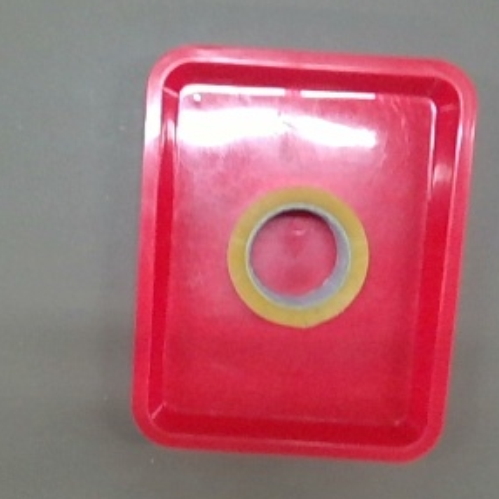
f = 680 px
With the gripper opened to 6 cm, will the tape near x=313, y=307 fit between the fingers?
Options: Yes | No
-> No
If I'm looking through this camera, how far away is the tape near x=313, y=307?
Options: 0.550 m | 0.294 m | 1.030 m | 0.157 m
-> 0.550 m
